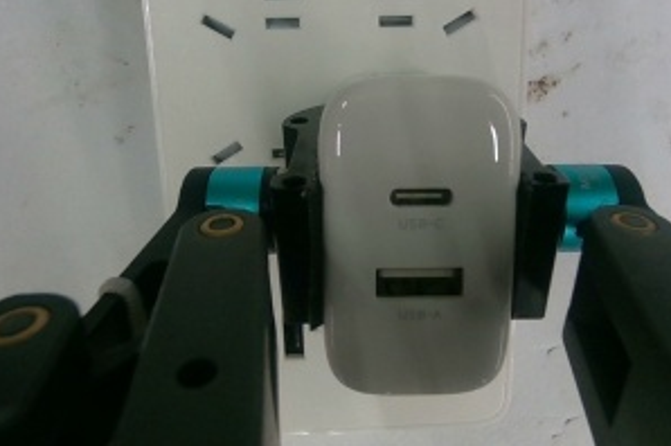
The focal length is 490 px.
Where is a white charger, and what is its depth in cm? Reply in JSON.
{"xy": [417, 140], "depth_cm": 8.2}
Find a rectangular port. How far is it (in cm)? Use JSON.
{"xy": [404, 197], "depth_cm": 8.1}
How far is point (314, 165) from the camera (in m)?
0.088
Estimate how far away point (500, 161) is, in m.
0.083
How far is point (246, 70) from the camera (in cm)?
11.0
